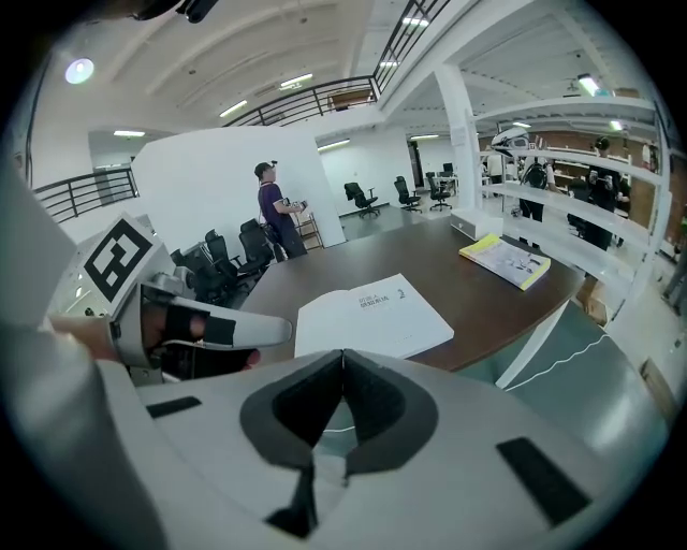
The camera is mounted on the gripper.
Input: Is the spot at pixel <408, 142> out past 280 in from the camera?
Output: no
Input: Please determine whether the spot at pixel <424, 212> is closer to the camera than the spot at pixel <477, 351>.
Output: no
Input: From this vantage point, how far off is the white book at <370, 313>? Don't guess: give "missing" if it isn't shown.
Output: roughly 15.7 in
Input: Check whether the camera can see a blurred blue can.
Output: no
